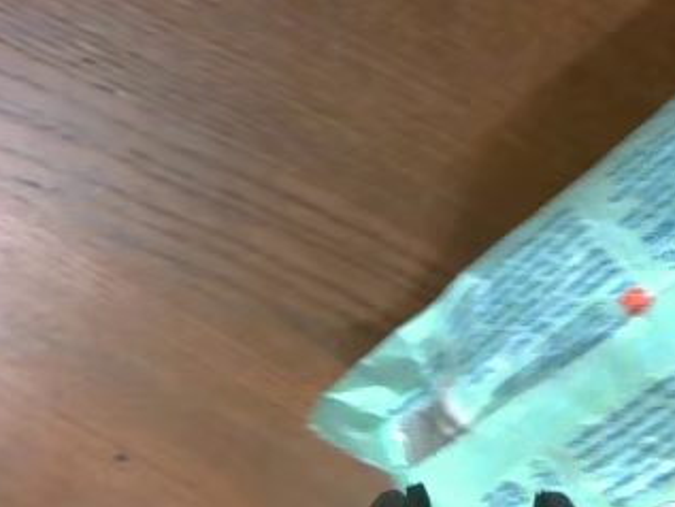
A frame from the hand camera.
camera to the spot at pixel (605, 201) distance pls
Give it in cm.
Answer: The spot at pixel (605, 201) sits about 12.6 cm away.
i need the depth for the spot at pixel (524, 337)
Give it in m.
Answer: Its depth is about 0.138 m.
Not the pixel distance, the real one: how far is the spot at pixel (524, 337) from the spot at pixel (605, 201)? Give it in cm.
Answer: The distance is about 3.2 cm.
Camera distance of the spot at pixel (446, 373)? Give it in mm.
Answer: Around 151 mm.
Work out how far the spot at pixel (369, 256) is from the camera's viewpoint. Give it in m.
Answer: Estimated at 0.168 m.
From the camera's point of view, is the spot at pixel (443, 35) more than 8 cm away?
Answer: Yes.
